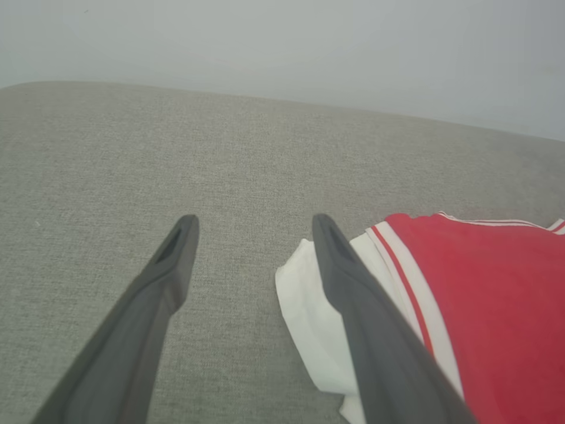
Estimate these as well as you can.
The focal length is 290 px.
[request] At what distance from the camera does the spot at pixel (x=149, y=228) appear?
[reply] I'd estimate 0.212 m.
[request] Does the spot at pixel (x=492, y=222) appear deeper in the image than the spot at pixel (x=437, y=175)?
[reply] No.
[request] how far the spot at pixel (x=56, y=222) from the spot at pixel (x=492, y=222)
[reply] Looks like 0.361 m.
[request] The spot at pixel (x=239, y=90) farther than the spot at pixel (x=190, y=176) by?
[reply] That's about 0.289 m.
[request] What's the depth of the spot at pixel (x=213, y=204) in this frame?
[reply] Close to 0.236 m.
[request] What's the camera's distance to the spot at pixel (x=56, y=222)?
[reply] It's 0.202 m away.
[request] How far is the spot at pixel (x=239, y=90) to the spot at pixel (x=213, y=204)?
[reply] Best guess: 0.385 m.
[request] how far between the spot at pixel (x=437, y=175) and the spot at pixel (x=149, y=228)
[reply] My estimate is 0.291 m.
